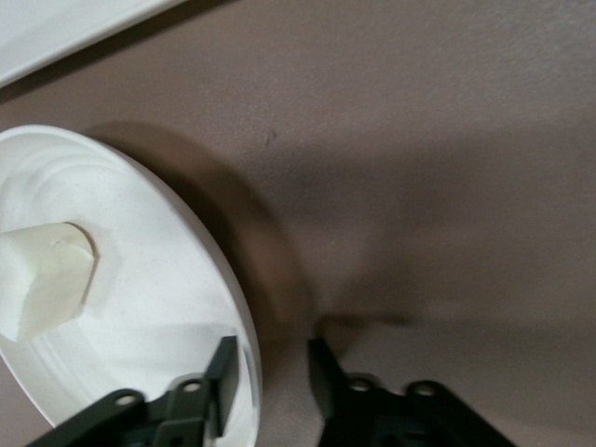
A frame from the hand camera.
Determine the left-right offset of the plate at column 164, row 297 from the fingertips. That's 5.5cm to the left.
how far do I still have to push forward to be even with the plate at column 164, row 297 Estimated 1.3cm.
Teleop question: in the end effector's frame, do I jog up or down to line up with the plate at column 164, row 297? It's up in the gripper's frame.
